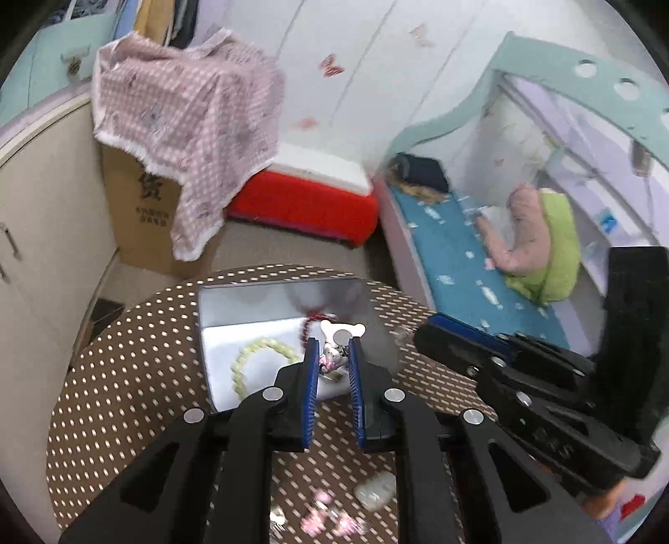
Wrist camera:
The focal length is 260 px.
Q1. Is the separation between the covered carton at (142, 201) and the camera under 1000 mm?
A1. Yep.

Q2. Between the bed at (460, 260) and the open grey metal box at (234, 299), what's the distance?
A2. 1101 mm.

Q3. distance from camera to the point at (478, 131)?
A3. 1218 mm.

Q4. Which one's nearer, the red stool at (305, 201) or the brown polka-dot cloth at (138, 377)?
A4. The brown polka-dot cloth.

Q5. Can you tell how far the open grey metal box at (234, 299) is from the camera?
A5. 193 mm.

